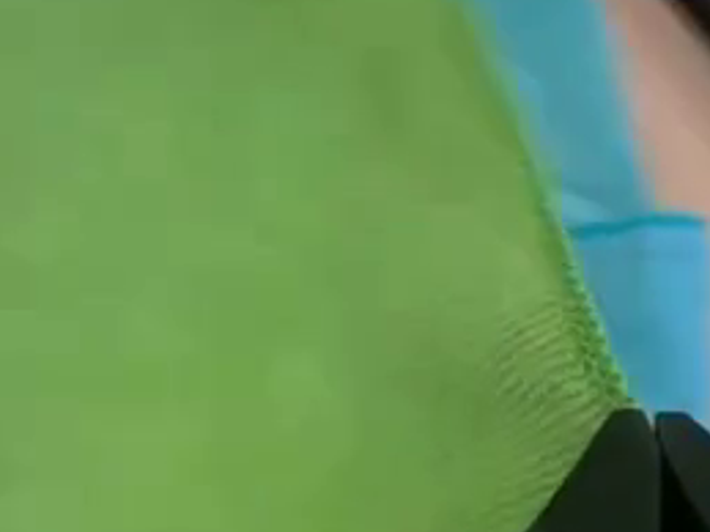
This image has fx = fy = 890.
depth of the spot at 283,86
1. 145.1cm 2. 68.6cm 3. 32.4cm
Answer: 3.
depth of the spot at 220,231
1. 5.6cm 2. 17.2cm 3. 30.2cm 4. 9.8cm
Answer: 3.
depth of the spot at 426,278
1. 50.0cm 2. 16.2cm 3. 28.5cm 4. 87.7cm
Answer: 3.
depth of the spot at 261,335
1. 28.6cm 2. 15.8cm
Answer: 1.
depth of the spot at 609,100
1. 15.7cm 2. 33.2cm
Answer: 2.
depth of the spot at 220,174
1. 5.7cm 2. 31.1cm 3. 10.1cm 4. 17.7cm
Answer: 2.
